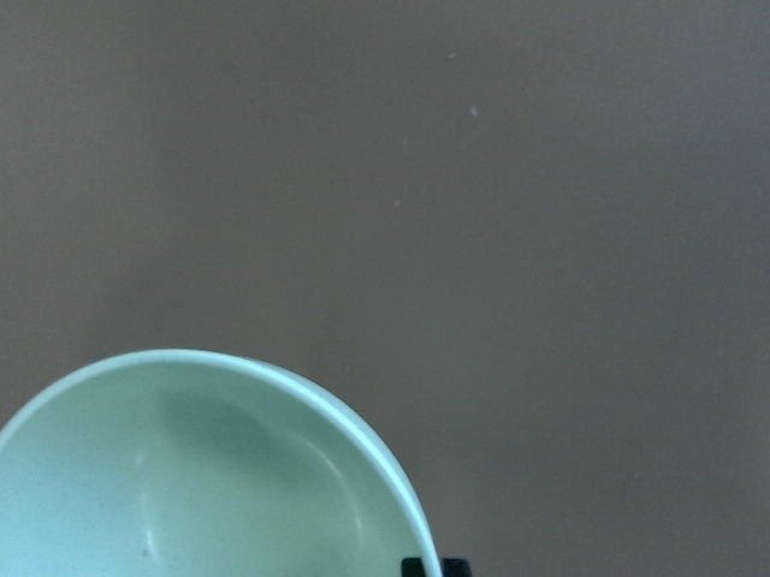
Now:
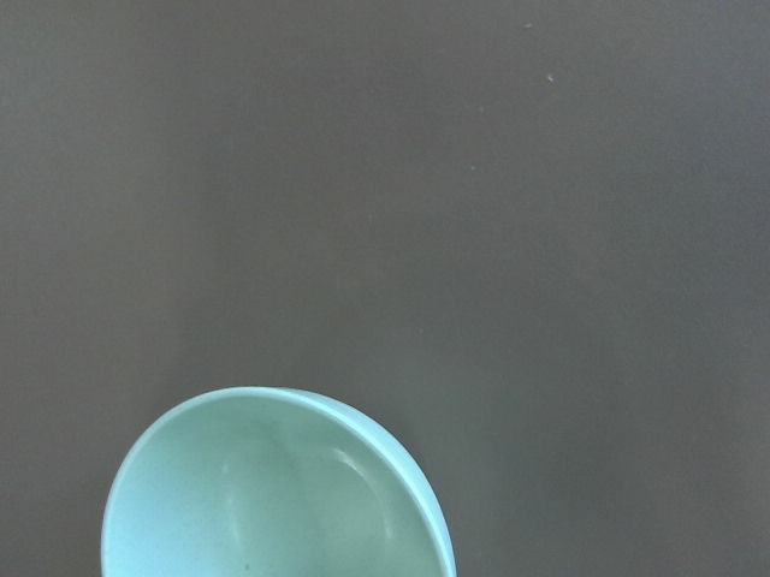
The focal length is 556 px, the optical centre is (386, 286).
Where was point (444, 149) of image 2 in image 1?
[365, 180]
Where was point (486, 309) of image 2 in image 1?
[409, 348]
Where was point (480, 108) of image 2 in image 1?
[401, 138]
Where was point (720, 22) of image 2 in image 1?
[644, 52]
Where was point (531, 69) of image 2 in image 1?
[452, 98]
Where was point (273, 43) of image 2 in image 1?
[189, 64]
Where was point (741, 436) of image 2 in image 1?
[663, 484]
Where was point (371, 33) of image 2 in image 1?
[289, 55]
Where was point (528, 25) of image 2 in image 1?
[450, 52]
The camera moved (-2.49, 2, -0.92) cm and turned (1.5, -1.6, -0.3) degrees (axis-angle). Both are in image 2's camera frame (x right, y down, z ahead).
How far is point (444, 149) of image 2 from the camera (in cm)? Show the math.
Match in image 1: (365, 180)
Lens distortion: small
Without the rotation = (365, 180) rotated by (-1.5, 1.6, 0.3) degrees = (381, 195)
Disparity in x = 381 - 444 = -63 px
Pixels from centre = 381 - 386 = -5 px
Depth = (focal length × move right - pixels from centre × move ahead) / disparity = (556 × (-2.49) - (-5) × (-0.92)) / (-63) = (-1384.44 - 4.6) / (-63) = -1389.04 / (-63) = 22.0 cm
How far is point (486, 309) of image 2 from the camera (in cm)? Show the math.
Match in image 1: (409, 348)
Lens distortion: small
Without the rotation = (409, 348) rotated by (-1.5, 1.6, 0.3) degrees = (424, 363)
Disparity in x = 424 - 486 = -62 px
Pixels from centre = 424 - 386 = 38 px
Depth = (focal length × move right - pixels from centre × move ahead) / disparity = (556 × (-2.49) - 38 × (-0.92)) / (-62) = (-1384.44 - (-34.96)) / (-62) = -1349.48 / (-62) = 21.8 cm
